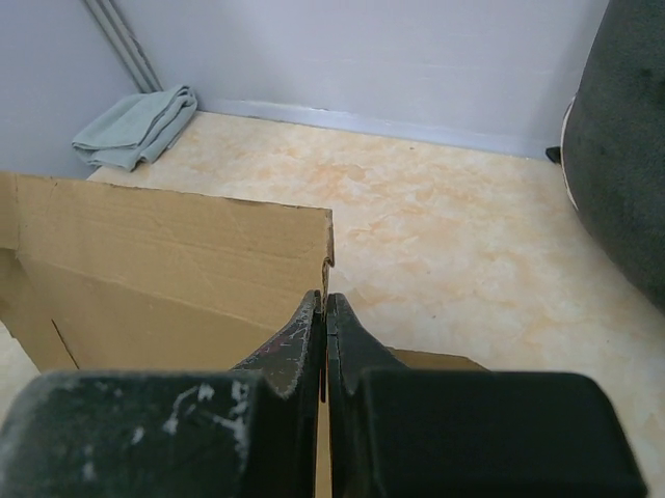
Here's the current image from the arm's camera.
Let me check the distance from the surface at (608, 199) to the surface at (73, 159).
Options: 56.2 in | 32.0 in | 98.7 in
Answer: 32.0 in
The surface at (583, 102) vs the surface at (510, 164): is the first one farther from the camera?
Options: Yes | No
Answer: No
Going by depth from the camera, is the surface at (416, 54) the nearer one relative to the surface at (608, 199)?
Options: Yes | No
Answer: No
What distance is the surface at (444, 43) from the camera at?
Options: 10.0 in | 18.5 in
Answer: 18.5 in
